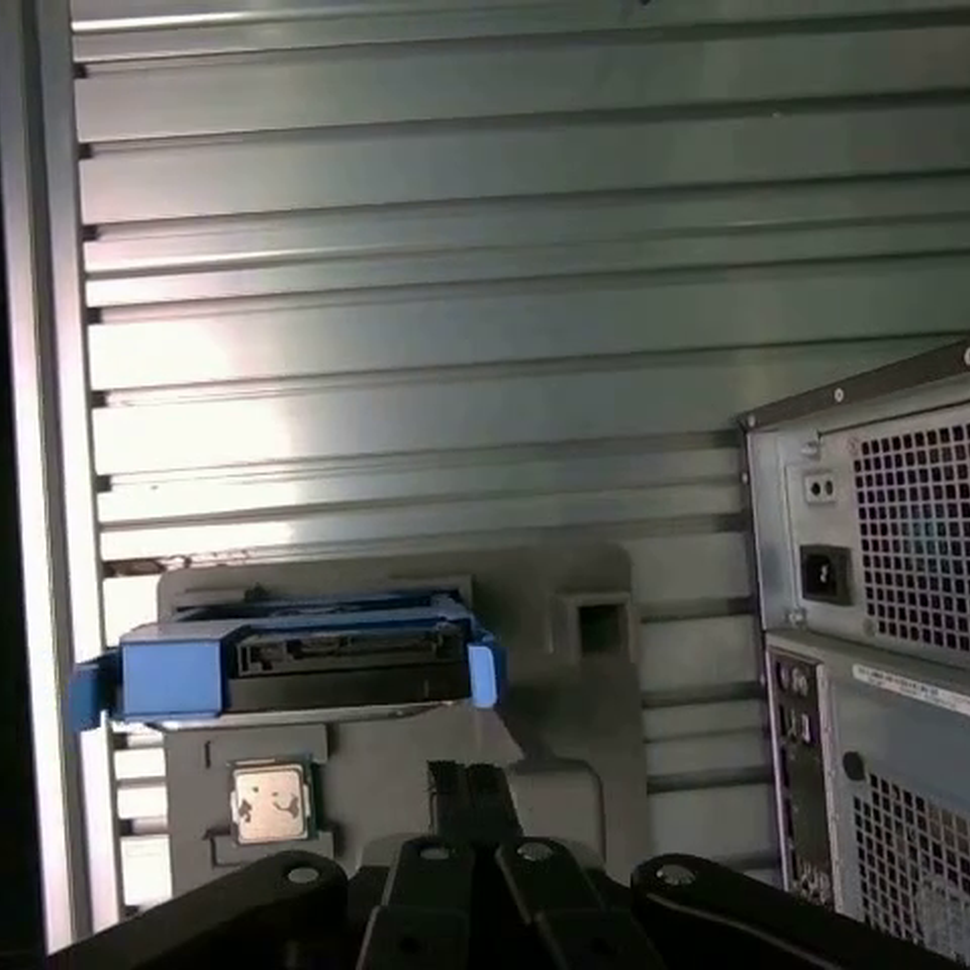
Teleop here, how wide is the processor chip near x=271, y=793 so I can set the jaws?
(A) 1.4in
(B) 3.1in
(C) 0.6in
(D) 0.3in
A
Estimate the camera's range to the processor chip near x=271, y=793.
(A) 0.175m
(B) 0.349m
B
